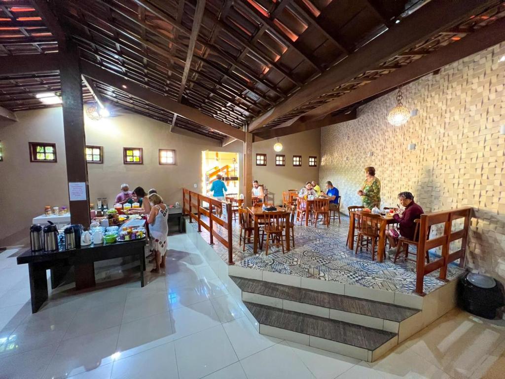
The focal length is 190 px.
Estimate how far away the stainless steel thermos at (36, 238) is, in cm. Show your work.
Edges: (35, 224), (36, 252)
True size across the line of sight ≈ 39.8 cm
Size in the image = √((36 - 35)² + (252 - 224)²) = 28 px
Depth = focal length · true size / size in the image = 190 · 39.8 / 28 = 270.1 cm
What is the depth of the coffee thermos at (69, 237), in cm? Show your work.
Edges: (68, 226), (70, 249)
True size across the line of sight ≈ 35.5 cm
Size in the image = √((70 - 68)² + (249 - 226)²) = 23 px
Depth = focal length · true size / size in the image = 190 · 35.5 / 23 = 293.3 cm
